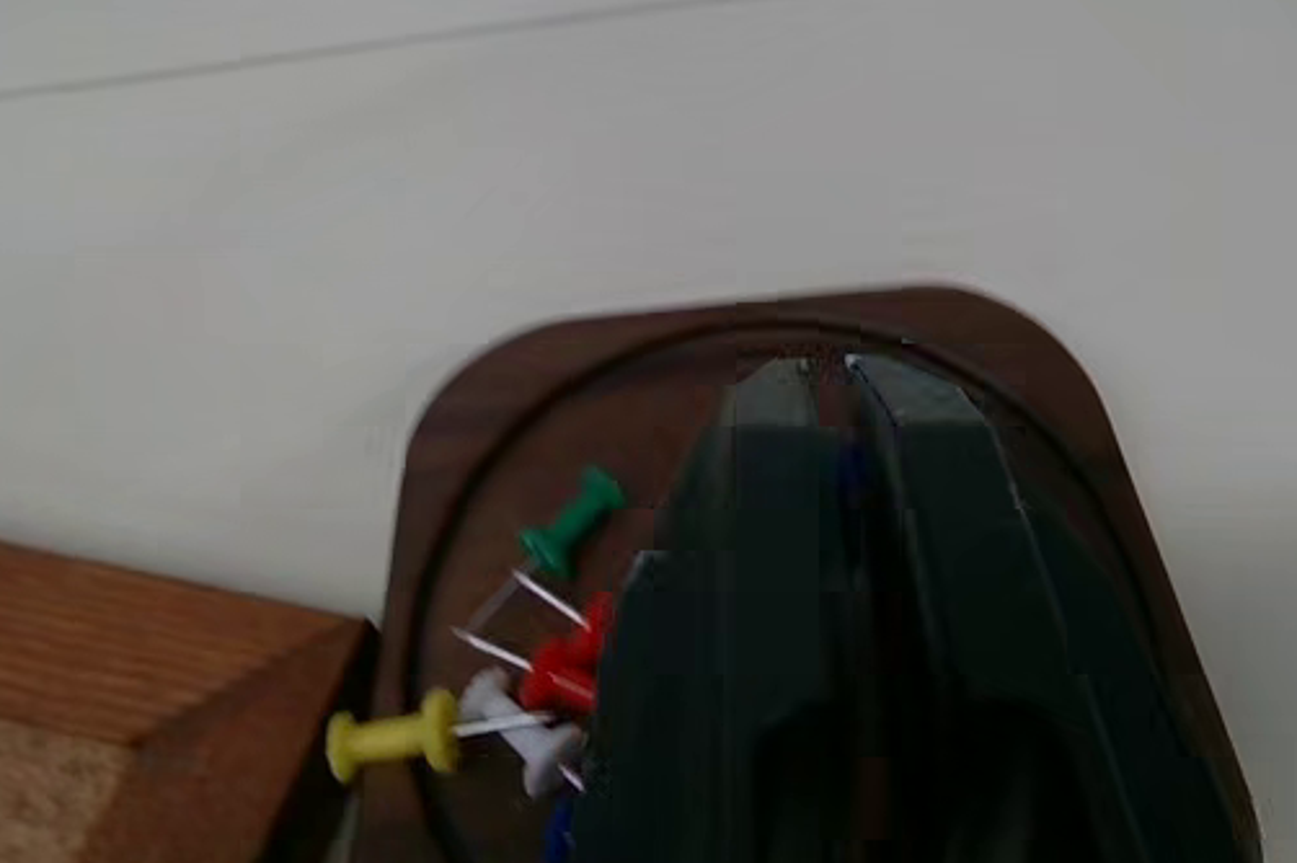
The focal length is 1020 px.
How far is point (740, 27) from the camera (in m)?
0.217
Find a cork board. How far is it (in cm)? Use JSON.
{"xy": [120, 722], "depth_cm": 11.7}
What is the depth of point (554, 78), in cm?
20.8
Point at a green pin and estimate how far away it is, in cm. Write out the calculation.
Location: (556, 541)
Edges: (537, 563), (615, 484)
Span in the image = √((615 − 537)² + (563 − 484)²) = 111 px
True span ≈ 1.4 cm
Distance from the camera = focal length × true span / span in the image = 1020 × 1.4 / 111 = 12.9 cm
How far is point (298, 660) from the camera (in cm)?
12.1
